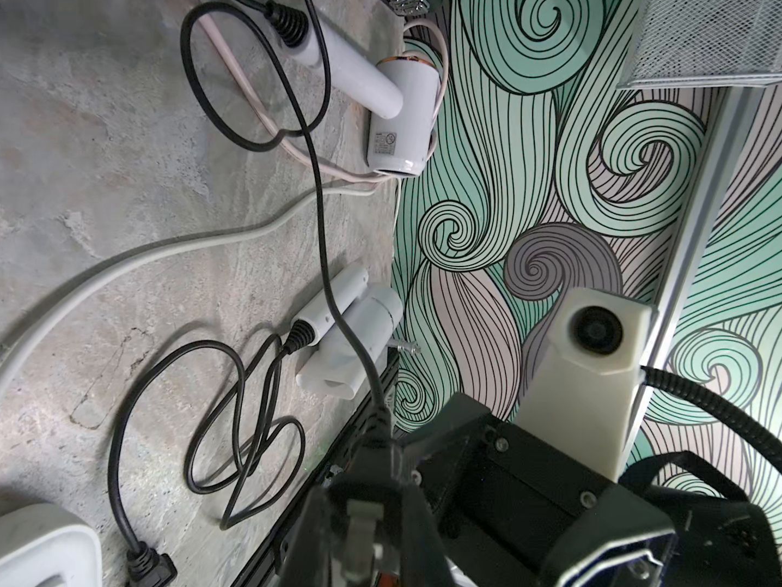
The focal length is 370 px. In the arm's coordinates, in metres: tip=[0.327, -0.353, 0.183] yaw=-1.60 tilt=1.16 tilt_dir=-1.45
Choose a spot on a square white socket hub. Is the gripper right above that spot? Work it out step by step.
Square white socket hub: pixel (29, 568)
Going straight down, the gripper lands at: (365, 500)
Gap right in the image: about -0.024 m
Gap up in the image: about -0.075 m
Image right, in the arm's axes = (cos(yaw), sin(yaw)) = (cos(-1.60), sin(-1.60)) = (-0.029, -1.000)
Image up, in the arm's axes = (-sin(yaw), cos(yaw)) = (1.000, -0.029)
Move = gap right * image right + gap up * image up = -0.024 * (-0.029, -1.000) + (-0.075) * (1.000, -0.029) = (-0.074, 0.026) m
Goal = tip + move = (0.327, -0.353) + (-0.074, 0.026) = (0.253, -0.327) m
Distance to move = sqrt((-0.074)^2 + 0.026^2) = 0.078 m
Lined up (within 0.02 m)? 0.078 >= 0.02, so no
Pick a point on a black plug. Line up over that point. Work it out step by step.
Black plug: pixel (152, 570)
Going straight down, the gripper lands at: (365, 500)
Gap right in the image: about 0.027 m, ignoring height (the point only appears left of the landing spot because of the viewpoint)
Gap up in the image: about -0.147 m
Image right, in the arm's axes = (cos(yaw), sin(yaw)) = (cos(-1.60), sin(-1.60)) = (-0.029, -1.000)
Image up, in the arm's axes = (-sin(yaw), cos(yaw)) = (1.000, -0.029)
Move = gap right * image right + gap up * image up = 0.027 * (-0.029, -1.000) + (-0.147) * (1.000, -0.029) = (-0.148, -0.023) m
Goal = tip + move = (0.327, -0.353) + (-0.148, -0.023) = (0.179, -0.376) m
Distance to move = sqrt((-0.148)^2 + (-0.023)^2) = 0.150 m
Lined up already (within 0.02 m)? 0.150 >= 0.02, so no
